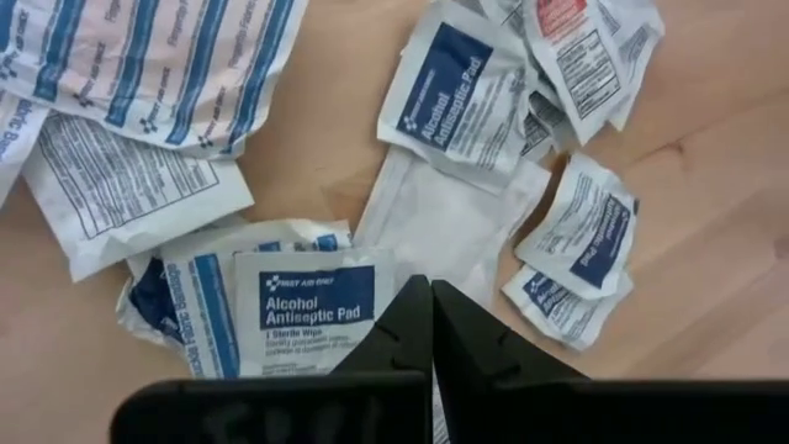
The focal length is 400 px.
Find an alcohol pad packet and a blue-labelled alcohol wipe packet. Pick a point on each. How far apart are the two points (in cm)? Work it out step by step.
Alcohol pad packet: pixel (576, 246), depth ≈ 16.1 cm
Blue-labelled alcohol wipe packet: pixel (316, 296), depth ≈ 13.3 cm
Gap in the image plane ≈ 10.0 cm
Depth gap = 16.1 − 13.3 = 2.8 cm
Total distance = √(gap in the image plane² + depth gap²) = √(10.0² + 2.8²) = 10.4 cm
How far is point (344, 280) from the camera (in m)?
0.135
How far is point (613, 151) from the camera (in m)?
0.169
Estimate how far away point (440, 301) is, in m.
0.089
